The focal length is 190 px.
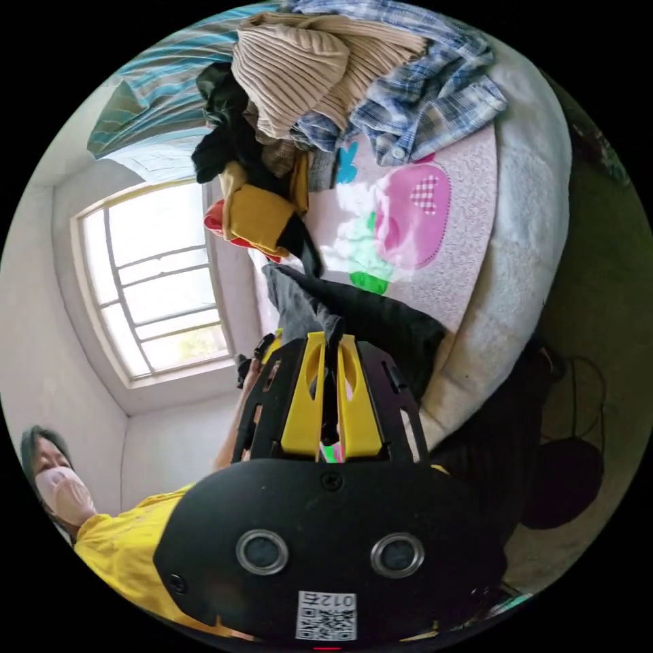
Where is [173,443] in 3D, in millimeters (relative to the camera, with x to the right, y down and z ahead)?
(-2191, 1583, 1870)

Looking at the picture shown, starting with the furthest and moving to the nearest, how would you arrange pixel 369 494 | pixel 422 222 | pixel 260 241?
pixel 260 241, pixel 422 222, pixel 369 494

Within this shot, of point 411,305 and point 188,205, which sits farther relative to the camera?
point 188,205

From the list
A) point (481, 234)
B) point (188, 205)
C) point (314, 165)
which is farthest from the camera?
point (188, 205)

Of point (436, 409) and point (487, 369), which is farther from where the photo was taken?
point (436, 409)

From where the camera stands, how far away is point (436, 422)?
9.52 inches

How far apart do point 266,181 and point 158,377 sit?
3.100 meters

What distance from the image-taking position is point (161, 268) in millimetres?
1519

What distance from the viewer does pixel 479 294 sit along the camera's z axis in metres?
0.162

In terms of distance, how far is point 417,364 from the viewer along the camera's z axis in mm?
235

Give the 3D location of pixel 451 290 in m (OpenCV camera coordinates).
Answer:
(0.144, -0.047, 0.187)

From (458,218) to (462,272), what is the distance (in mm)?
62

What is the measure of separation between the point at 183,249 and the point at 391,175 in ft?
7.160

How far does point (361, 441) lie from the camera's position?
2.37 inches

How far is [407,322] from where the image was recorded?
242 millimetres

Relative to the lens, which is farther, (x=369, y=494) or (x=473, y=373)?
(x=473, y=373)

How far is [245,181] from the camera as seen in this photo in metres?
0.471

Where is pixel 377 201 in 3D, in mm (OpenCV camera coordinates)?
(83, -212, 260)

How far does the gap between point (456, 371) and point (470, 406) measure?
5.2 centimetres

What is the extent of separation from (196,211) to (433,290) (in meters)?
2.220

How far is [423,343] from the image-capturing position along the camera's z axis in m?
0.217

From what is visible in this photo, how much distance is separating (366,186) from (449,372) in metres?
0.326

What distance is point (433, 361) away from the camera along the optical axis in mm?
229
